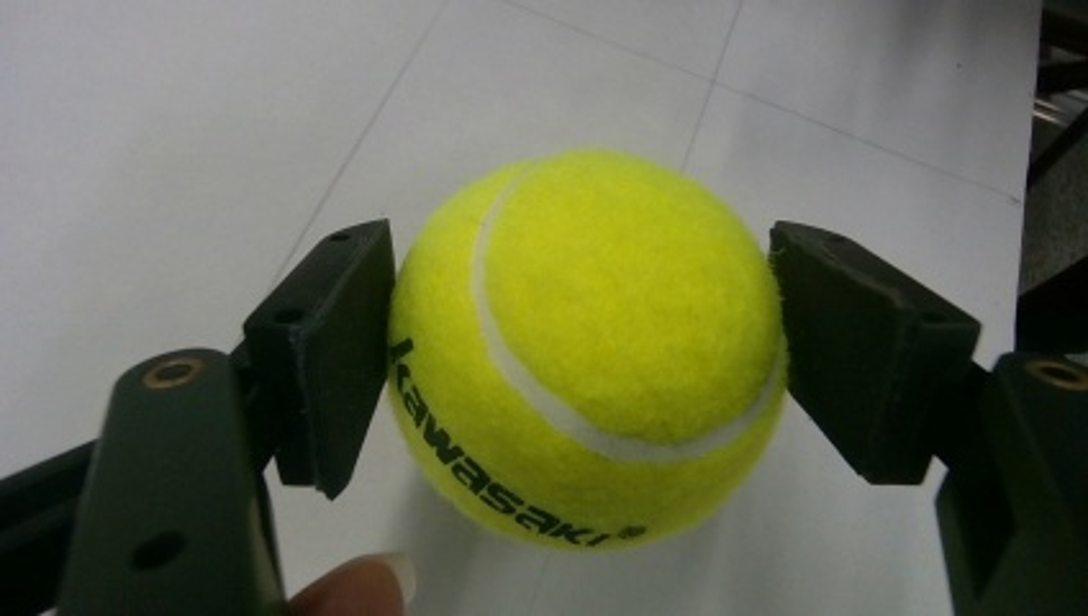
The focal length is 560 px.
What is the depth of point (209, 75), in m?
0.17
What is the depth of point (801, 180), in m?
0.18
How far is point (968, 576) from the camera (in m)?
0.07
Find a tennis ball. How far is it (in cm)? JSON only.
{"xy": [586, 345], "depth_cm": 7.8}
